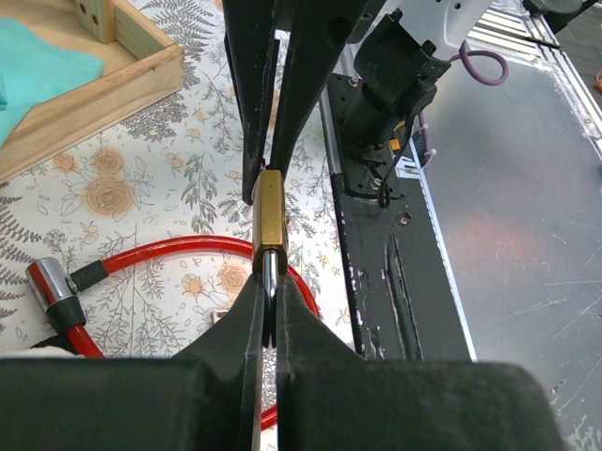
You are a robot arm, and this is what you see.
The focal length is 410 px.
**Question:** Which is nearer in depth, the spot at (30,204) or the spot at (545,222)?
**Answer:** The spot at (30,204).

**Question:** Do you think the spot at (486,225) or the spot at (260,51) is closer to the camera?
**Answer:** The spot at (260,51).

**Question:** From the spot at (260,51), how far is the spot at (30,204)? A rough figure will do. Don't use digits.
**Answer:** Thirty-one centimetres.

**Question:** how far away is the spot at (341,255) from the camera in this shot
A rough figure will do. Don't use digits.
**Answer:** Forty-four centimetres.

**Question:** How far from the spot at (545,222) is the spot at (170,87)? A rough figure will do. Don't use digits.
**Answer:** Fifty-two centimetres.

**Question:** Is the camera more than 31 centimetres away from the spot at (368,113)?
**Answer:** Yes.

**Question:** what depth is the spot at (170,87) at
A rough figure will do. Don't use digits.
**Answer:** Forty-five centimetres.

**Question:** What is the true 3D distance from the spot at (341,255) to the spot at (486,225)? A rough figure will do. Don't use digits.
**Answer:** Twenty-one centimetres.

